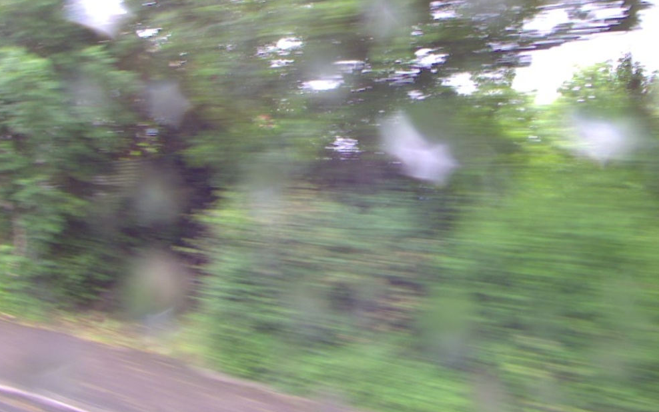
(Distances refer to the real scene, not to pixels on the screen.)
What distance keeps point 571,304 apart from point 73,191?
9.43 metres

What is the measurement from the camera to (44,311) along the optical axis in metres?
11.3

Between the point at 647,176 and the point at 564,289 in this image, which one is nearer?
the point at 564,289

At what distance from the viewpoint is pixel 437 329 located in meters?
6.51

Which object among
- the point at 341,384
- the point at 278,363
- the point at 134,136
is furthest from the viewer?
the point at 134,136

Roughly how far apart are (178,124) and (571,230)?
412 inches

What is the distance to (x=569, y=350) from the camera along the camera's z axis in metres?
5.58

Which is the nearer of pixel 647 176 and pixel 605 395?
pixel 605 395

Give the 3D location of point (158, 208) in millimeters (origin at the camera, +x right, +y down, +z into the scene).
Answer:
(-3479, 75, 13876)

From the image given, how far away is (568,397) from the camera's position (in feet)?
18.1

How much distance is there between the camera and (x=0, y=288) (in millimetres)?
11113

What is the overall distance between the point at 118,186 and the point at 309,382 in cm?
713

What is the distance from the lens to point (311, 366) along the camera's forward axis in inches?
271

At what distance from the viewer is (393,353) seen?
22.1 ft

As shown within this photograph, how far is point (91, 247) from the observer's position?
12.0 metres

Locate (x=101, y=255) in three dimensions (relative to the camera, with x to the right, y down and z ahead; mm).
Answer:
(-4097, 884, 12175)

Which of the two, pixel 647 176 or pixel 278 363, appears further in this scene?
pixel 278 363

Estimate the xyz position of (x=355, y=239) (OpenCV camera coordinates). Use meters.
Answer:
(0.27, 0.34, 6.93)

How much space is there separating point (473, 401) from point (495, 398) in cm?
34

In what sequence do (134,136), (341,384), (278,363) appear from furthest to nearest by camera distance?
(134,136), (278,363), (341,384)

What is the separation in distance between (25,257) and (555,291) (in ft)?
31.7

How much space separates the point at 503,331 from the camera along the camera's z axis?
19.2 ft

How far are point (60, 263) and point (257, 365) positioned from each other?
569 cm
